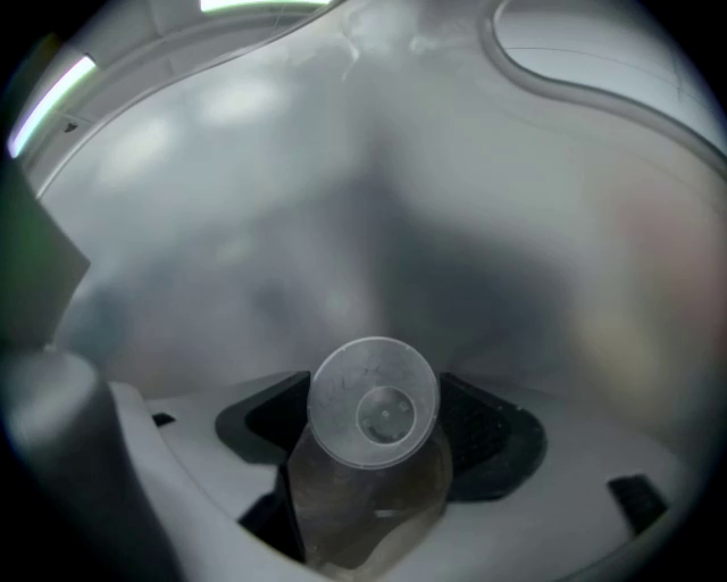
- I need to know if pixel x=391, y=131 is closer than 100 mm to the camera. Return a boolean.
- false
